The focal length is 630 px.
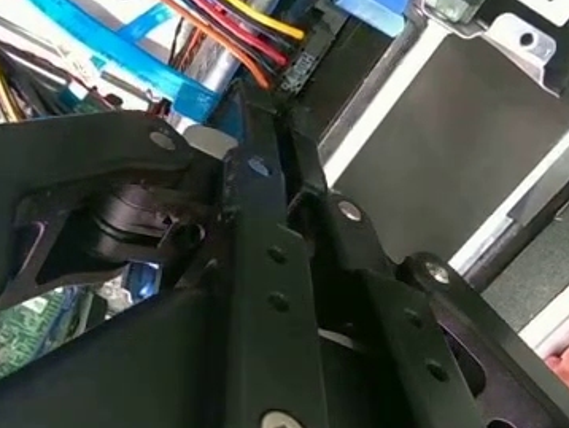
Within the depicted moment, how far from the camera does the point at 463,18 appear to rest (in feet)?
0.486

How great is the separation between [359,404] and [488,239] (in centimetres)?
9.7

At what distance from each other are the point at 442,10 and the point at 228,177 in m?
0.072

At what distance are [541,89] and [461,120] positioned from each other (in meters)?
0.054

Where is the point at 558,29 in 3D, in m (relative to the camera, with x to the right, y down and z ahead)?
(0.063, -0.043, 0.148)

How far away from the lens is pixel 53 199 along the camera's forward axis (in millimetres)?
87

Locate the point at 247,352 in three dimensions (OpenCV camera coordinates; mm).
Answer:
(-4, 15, 72)

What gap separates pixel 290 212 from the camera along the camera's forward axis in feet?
0.437

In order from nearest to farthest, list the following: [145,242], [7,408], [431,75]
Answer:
[7,408] → [145,242] → [431,75]

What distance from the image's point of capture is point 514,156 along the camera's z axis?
183mm

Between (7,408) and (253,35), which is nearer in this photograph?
(7,408)

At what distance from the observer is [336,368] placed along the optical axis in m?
0.089

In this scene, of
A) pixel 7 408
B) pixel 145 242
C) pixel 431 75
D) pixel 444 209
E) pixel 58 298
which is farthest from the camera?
pixel 58 298

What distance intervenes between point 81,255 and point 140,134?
2.3 cm

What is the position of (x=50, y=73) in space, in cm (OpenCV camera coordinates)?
(-9.6, -5.7, 24.7)

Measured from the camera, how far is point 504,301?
0.172 meters

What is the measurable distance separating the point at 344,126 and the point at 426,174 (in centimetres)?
8.8

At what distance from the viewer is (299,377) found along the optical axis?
7.3 cm

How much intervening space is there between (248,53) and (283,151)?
0.028m

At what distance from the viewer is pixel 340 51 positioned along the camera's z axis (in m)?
0.155

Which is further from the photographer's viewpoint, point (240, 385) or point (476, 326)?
point (476, 326)

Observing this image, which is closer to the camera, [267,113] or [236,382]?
[236,382]

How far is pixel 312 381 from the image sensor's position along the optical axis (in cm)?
7.3
